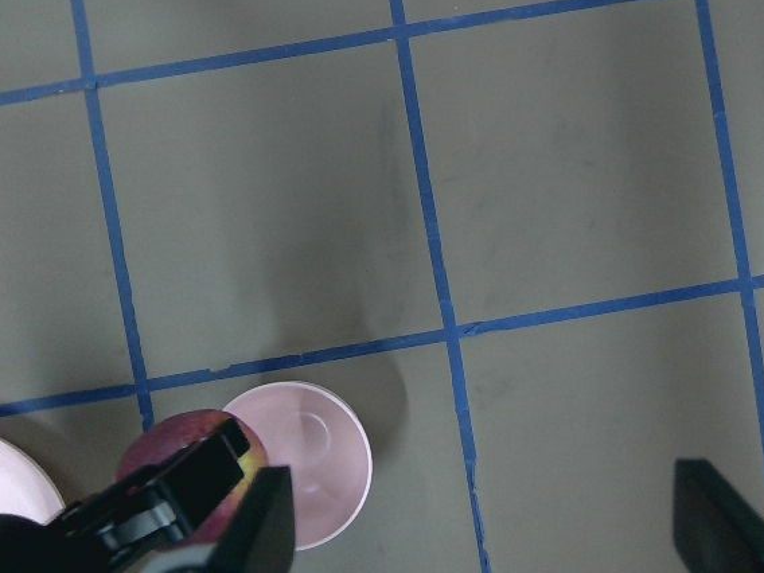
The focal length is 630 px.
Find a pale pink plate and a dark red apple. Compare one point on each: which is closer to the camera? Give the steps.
Pale pink plate: pixel (310, 431), depth ≈ 48.8 cm
Dark red apple: pixel (186, 428), depth ≈ 35.8 cm
Depths: 35.8 < 48.8
Answer: dark red apple
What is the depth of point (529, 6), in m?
0.48
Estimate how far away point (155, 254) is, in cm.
48.2
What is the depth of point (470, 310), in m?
0.49
